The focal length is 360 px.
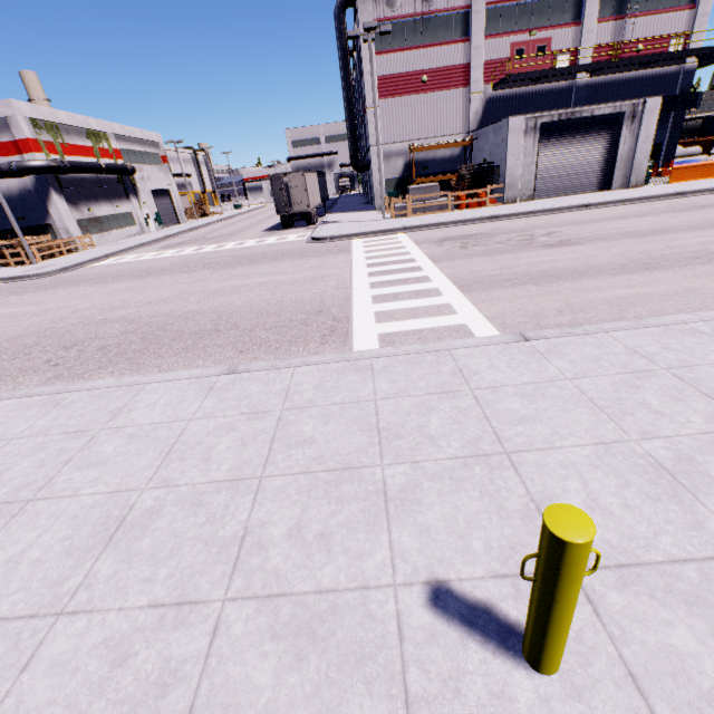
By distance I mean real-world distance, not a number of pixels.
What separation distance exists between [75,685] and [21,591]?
45.7 inches

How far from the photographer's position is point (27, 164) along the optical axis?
89.5ft

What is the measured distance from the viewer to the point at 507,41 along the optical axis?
86.0ft

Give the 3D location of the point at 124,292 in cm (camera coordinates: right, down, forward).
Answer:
(-937, -258, 1438)

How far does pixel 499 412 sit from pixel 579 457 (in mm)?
984

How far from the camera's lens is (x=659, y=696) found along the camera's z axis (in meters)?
1.97

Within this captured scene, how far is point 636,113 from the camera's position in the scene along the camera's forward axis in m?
21.5

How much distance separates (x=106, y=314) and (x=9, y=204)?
2959 centimetres

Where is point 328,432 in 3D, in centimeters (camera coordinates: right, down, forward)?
(-35, 93, 439)

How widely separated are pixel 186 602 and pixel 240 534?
61 cm

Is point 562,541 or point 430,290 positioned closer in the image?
point 562,541

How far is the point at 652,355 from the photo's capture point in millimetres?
5074

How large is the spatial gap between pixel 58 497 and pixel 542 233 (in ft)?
55.9

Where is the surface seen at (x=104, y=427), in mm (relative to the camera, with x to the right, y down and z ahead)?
(-3597, 1008, 5082)

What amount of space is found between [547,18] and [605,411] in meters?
34.8

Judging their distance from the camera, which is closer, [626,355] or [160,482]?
[160,482]

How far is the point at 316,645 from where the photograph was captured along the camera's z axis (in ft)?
7.80

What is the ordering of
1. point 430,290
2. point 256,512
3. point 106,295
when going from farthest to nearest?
point 106,295 > point 430,290 > point 256,512

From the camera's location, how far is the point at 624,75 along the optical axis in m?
27.2

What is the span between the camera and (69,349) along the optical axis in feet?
29.6

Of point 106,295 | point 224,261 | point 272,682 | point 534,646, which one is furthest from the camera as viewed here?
point 224,261

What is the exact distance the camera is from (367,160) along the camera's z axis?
34.1 meters

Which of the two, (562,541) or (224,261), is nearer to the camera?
(562,541)
